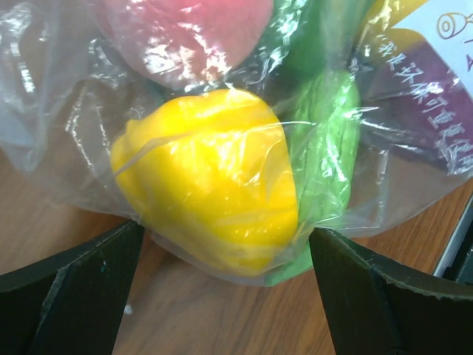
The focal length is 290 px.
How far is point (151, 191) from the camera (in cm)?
12.3
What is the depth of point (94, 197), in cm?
15.6
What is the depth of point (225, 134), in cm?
12.2
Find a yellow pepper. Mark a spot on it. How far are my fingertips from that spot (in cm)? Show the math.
Where the fingertips would meet: at (225, 227), depth ~ 14.8 cm
Yellow pepper: at (201, 166), depth ~ 11.7 cm
Ahead = object depth - fingertip depth = 11.7 - 14.8 = -3.1 cm
Right of the fingertips ~ -0.8 cm
Down from the fingertips ~ -3.0 cm
Total distance = sqrt(ahead**2 + right**2 + down**2) = sqrt((-3.1)**2 + (-0.8)**2 + (-3.0)**2) = 4.4 cm
